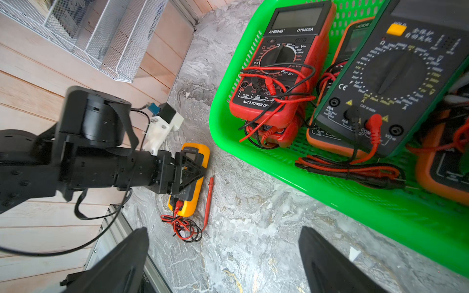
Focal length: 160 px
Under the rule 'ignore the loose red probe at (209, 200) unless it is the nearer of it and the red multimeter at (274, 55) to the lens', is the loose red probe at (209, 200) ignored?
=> yes
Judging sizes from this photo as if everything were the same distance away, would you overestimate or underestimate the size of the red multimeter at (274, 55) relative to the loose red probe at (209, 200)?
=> overestimate
